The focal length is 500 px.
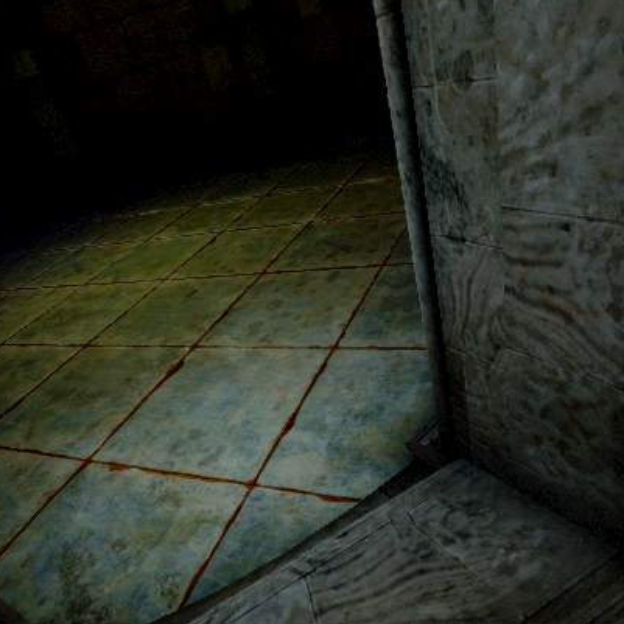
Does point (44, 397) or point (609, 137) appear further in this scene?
point (44, 397)

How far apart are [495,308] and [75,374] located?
133 inches

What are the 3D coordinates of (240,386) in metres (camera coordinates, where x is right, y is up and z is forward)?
(-0.44, -0.48, 3.03)

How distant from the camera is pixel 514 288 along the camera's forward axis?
4.01 feet

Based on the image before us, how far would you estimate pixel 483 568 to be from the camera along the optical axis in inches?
53.7

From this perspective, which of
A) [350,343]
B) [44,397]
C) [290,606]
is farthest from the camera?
[44,397]

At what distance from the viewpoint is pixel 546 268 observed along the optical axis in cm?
112

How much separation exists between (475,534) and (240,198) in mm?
6054

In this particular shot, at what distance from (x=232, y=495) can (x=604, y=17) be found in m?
2.10

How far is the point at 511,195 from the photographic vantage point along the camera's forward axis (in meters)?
1.12

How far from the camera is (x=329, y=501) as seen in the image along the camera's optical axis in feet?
6.78

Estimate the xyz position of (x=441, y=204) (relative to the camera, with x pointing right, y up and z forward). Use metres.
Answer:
(0.33, 0.26, 1.30)

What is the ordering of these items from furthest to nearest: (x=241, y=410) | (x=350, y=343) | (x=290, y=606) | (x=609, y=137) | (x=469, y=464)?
1. (x=350, y=343)
2. (x=241, y=410)
3. (x=469, y=464)
4. (x=290, y=606)
5. (x=609, y=137)

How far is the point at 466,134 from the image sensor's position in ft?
3.78

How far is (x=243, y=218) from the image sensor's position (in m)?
6.10

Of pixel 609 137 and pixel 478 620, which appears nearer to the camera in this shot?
pixel 609 137

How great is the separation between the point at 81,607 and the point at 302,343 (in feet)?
6.28

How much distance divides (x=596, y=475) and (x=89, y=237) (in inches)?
287

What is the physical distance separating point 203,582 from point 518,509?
4.10 feet

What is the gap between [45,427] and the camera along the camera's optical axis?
3.22m

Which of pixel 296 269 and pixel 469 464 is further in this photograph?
pixel 296 269

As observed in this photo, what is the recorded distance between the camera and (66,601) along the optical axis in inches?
77.4

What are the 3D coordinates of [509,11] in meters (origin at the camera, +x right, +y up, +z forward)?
(0.36, 0.52, 0.97)
